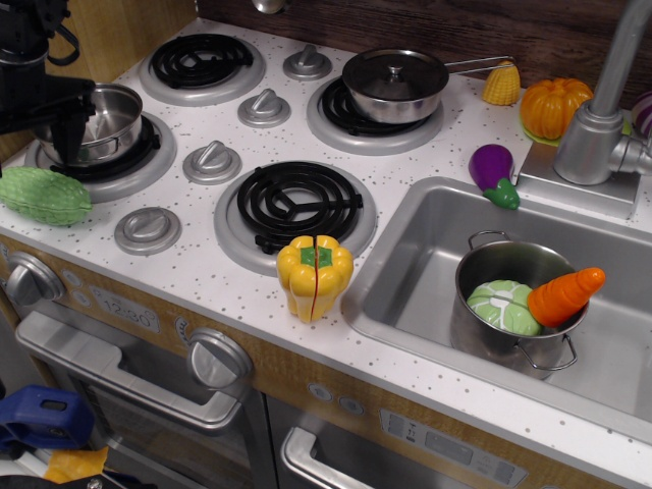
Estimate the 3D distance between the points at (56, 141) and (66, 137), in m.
0.033
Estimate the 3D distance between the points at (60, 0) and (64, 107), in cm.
8.9
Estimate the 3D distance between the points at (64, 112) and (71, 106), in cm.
0.7
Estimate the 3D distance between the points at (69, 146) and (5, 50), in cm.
9.5
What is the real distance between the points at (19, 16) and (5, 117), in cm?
9.4
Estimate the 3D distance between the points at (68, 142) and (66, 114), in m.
0.021
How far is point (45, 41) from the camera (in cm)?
38.6
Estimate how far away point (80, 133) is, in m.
0.451
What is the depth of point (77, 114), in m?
0.438
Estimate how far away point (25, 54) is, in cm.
37.1
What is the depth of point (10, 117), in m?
0.423
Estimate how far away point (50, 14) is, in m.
0.365
